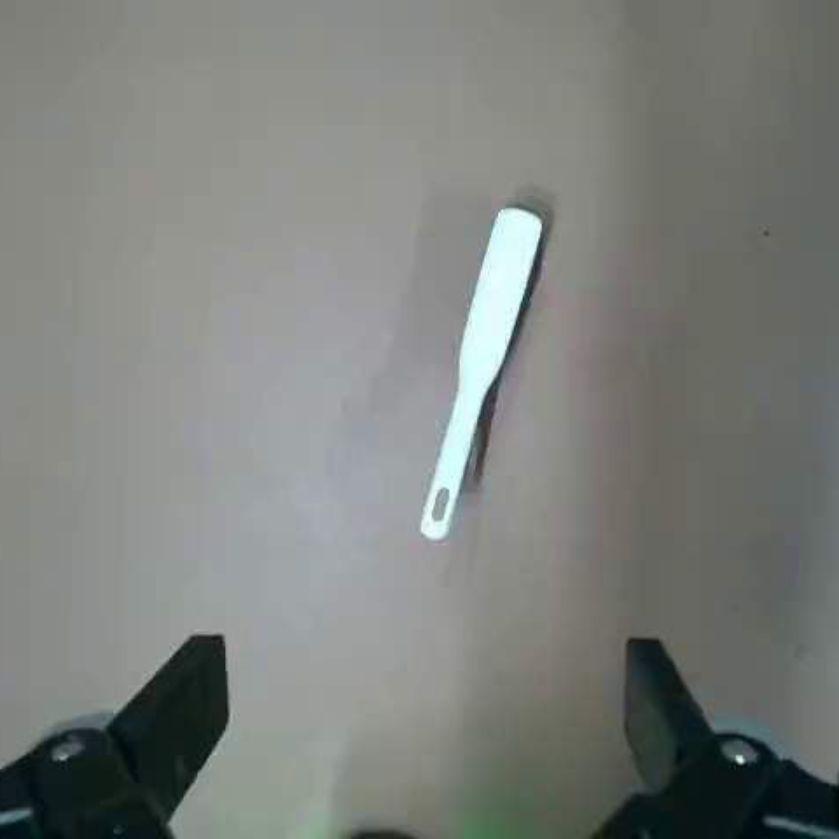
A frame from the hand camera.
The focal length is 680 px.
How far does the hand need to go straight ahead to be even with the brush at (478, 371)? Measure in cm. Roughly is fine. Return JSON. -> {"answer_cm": 43}
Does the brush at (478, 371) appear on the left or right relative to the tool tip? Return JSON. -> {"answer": "right"}
